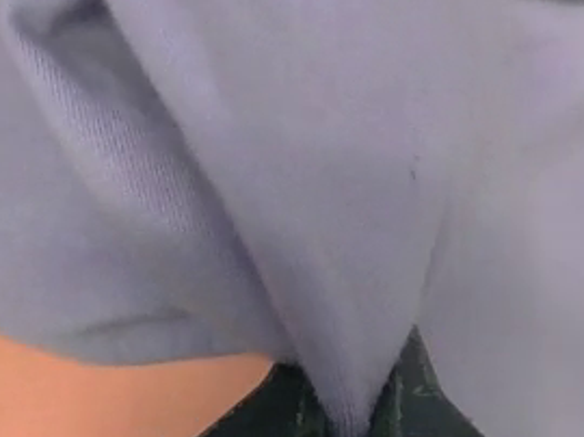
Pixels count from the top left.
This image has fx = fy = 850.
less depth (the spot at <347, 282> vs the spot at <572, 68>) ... spot at <347, 282>
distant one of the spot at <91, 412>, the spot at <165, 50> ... spot at <91, 412>
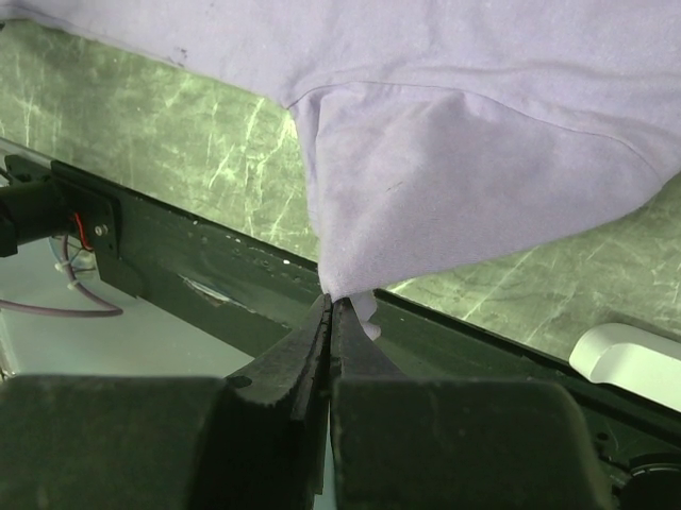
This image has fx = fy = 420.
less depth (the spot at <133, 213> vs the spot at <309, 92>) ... spot at <309, 92>
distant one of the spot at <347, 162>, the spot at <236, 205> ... spot at <236, 205>
